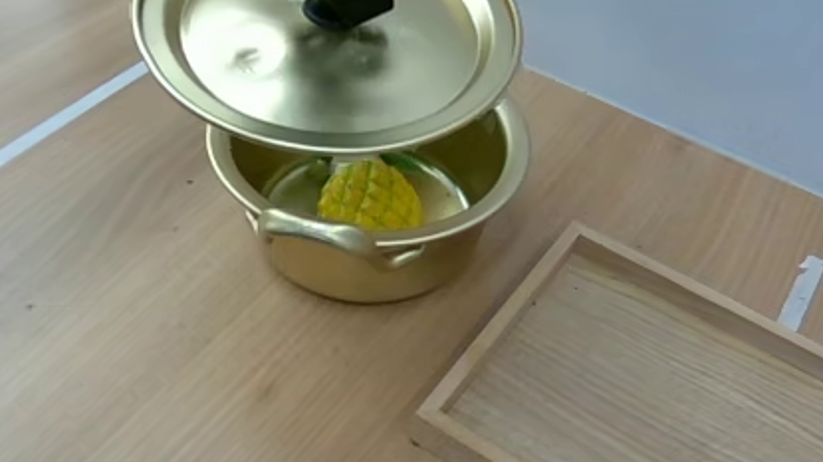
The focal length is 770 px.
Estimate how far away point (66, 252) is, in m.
0.426
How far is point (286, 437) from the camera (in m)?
0.367
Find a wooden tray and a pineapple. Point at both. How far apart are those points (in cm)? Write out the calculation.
Wooden tray: pixel (730, 409), depth ≈ 38.3 cm
Pineapple: pixel (369, 193), depth ≈ 39.0 cm
Offset in the image plane ≈ 21.1 cm
Depth offset = 39.0 - 38.3 = 0.7 cm
Straight-line distance = sqrt(offset in the image plane^2 + depth offset^2) = sqrt(21.1^2 + 0.7^2) = 21.1 cm
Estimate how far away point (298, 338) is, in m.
0.402
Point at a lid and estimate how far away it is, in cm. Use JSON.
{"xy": [256, 42], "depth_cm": 32.6}
